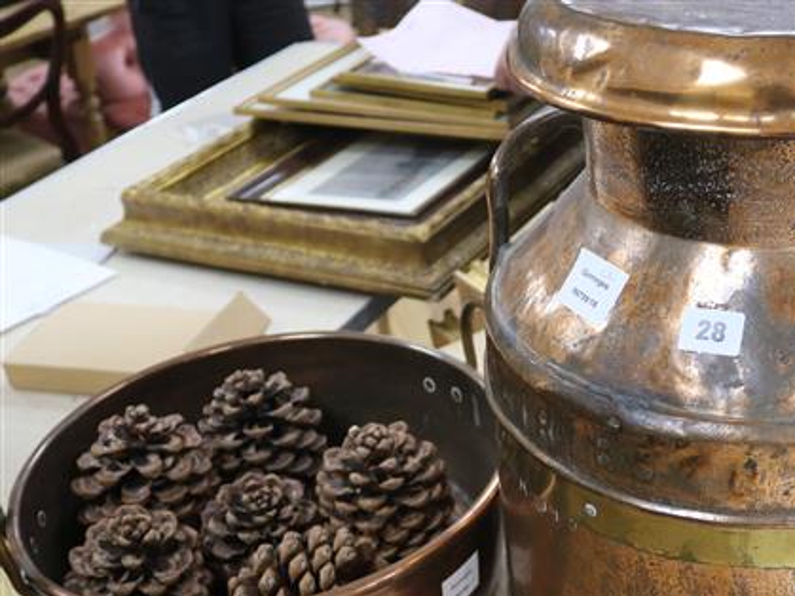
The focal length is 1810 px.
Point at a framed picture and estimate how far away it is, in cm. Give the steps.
Location: (319, 234)
Edge pixels: (107, 230), (570, 181)
Span in the image = √((570 − 107)² + (230 − 181)²) = 466 px
Physical span ≈ 44.0 cm
Depth = focal length × physical span / span in the image = 1810 × 44.0 / 466 = 170.9 cm
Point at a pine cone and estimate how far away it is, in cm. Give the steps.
Location: (141, 564)
Edge pixels: (71, 551), (211, 577)
Span in the image = √((211 − 71)² + (577 − 551)²) = 142 px
Physical span ≈ 9.7 cm
Depth = focal length × physical span / span in the image = 1810 × 9.7 / 142 = 123.6 cm
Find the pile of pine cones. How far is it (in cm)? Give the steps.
Location: (247, 503)
Edge pixels: (80, 519), (444, 481)
Span in the image = √((444 − 80)² + (519 − 481)²) = 366 px
Physical span ≈ 25.5 cm
Depth = focal length × physical span / span in the image = 1810 × 25.5 / 366 = 126.1 cm
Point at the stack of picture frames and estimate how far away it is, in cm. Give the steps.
Location: (346, 181)
Edge pixels: (107, 230), (577, 147)
Span in the image = √((577 − 107)² + (230 − 147)²) = 477 px
Physical span ≈ 46.4 cm
Depth = focal length × physical span / span in the image = 1810 × 46.4 / 477 = 176.1 cm
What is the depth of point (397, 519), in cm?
126.0
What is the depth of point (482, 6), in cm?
195.3
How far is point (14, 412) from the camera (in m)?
1.535
